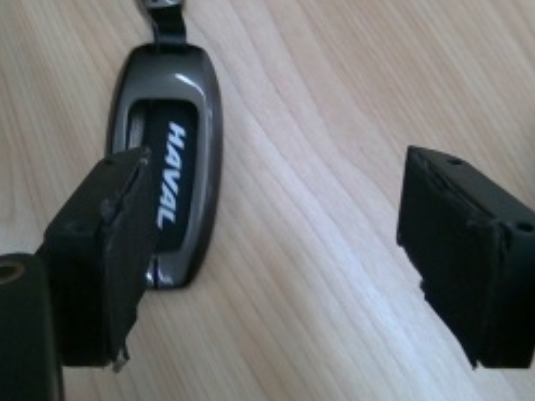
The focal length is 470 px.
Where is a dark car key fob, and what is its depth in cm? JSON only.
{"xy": [165, 111], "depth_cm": 16.9}
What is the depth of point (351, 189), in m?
0.18
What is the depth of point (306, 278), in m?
0.17
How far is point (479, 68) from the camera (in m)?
0.19
